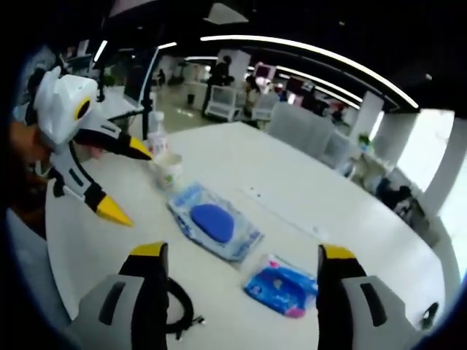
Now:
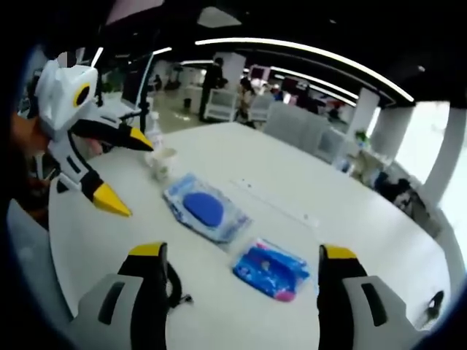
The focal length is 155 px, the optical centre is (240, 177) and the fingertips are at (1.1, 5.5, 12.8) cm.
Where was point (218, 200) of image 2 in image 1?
[228, 212]
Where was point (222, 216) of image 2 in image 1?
[233, 231]
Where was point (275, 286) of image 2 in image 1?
[286, 303]
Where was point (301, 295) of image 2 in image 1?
[310, 312]
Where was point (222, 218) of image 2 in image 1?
[233, 233]
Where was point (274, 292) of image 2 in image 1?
[285, 309]
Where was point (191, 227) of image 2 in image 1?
[200, 243]
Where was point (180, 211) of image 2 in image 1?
[187, 224]
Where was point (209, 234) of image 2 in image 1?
[220, 251]
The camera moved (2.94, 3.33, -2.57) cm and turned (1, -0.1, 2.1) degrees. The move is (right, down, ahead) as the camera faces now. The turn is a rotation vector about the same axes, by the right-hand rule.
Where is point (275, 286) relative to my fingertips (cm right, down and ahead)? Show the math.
In image 1: (286, 303)
Lens distortion: too large to triangulate
Estimated depth ≈ 22.8 cm
Right of the camera ≈ 6.4 cm
Down from the camera ≈ 20.0 cm
From the fingertips = (right, down, depth) − fingertips = (6.4, 20.0, 22.8) − (1.1, 5.5, 12.8) = (5.3, 14.5, 10.0) cm
Between the fingers? no
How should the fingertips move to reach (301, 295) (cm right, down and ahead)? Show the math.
In image 1: (310, 312)
Lens distortion: too large to triangulate
Estimated depth ≈ 21.9 cm
Right of the camera ≈ 11.9 cm
Down from the camera ≈ 23.1 cm
From the fingertips = (right, down, depth) − fingertips = (11.9, 23.1, 21.9) − (1.1, 5.5, 12.8) = (10.8, 17.6, 9.1) cm
Between the fingers? no
